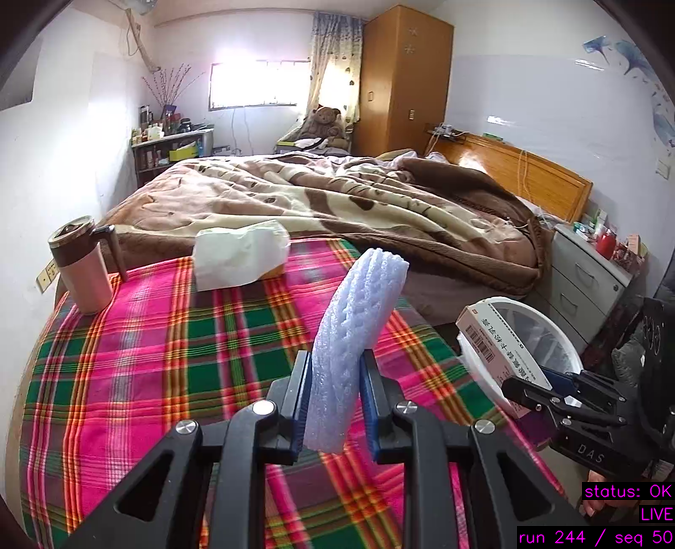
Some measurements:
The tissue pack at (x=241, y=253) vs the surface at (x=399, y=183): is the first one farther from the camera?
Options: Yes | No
No
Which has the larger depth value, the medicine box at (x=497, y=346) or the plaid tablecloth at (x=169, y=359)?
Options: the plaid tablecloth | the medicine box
the plaid tablecloth
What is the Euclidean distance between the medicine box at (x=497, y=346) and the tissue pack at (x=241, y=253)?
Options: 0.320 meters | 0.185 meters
0.320 meters
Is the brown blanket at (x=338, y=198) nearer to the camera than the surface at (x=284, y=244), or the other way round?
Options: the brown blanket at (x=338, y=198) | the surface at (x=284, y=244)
the surface at (x=284, y=244)
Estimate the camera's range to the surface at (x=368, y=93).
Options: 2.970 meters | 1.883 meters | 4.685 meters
1.883 meters
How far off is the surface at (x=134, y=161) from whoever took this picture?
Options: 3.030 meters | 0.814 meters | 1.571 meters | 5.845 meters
1.571 meters
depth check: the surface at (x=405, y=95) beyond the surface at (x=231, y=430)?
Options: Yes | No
Yes
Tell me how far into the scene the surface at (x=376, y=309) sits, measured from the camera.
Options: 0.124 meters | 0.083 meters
0.124 meters
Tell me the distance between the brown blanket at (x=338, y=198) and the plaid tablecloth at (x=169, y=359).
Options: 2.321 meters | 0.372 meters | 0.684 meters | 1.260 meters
0.684 meters
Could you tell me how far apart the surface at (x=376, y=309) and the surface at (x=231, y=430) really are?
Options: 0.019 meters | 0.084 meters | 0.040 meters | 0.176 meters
0.084 meters
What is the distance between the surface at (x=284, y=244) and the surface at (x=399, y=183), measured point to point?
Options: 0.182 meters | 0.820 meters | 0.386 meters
0.820 meters
